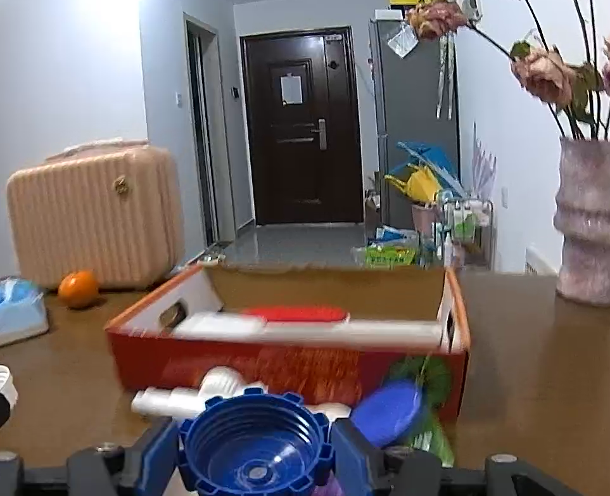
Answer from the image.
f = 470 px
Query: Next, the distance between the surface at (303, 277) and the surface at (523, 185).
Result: Approx. 136.6cm
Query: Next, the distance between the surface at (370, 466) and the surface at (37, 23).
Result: Approx. 367.0cm
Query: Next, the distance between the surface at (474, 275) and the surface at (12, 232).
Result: Approx. 81.7cm
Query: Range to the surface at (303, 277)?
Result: Approx. 59.7cm
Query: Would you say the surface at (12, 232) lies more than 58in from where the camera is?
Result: No
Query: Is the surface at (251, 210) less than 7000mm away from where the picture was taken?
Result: Yes
